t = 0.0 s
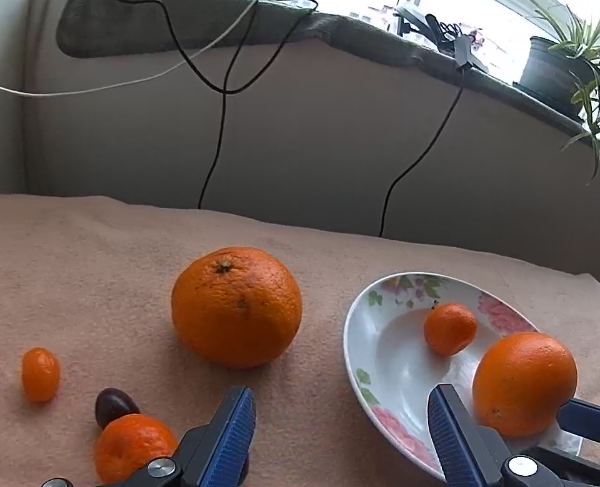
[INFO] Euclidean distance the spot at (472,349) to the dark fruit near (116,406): 24.1 centimetres.
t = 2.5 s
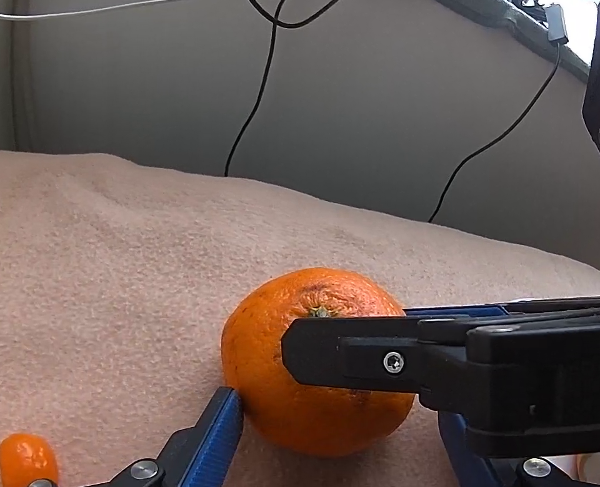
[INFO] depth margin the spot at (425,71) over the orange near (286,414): 22.2 centimetres.
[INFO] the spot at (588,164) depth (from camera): 40.9 centimetres.
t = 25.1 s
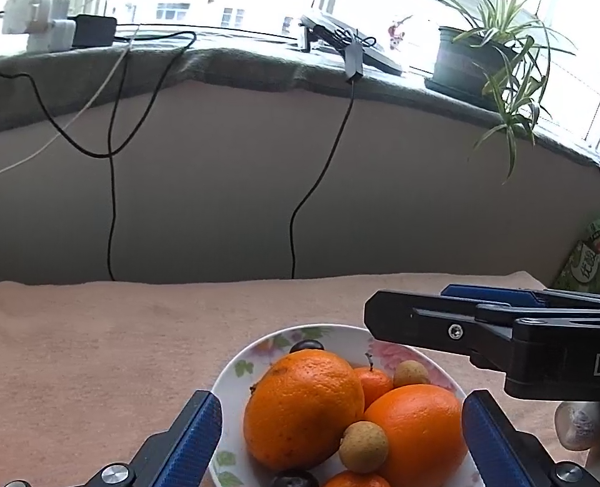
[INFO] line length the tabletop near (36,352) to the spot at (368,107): 43.2 centimetres.
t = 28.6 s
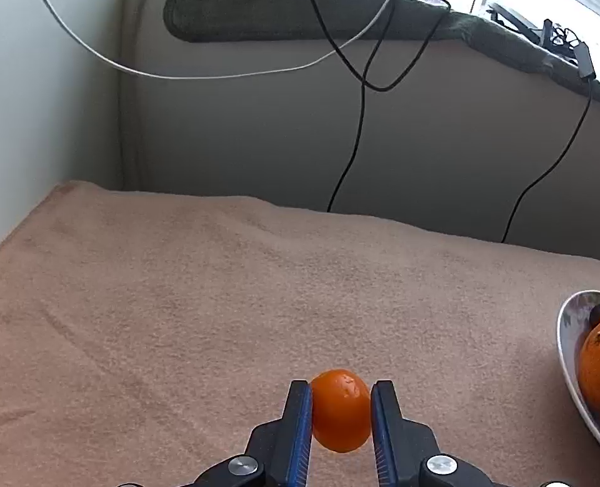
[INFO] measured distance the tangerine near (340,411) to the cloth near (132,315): 13.9 centimetres.
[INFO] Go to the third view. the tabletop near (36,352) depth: 23.7 centimetres.
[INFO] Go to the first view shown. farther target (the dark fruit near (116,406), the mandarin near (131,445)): The dark fruit.
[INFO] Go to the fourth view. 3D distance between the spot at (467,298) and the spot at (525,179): 27.5 centimetres.
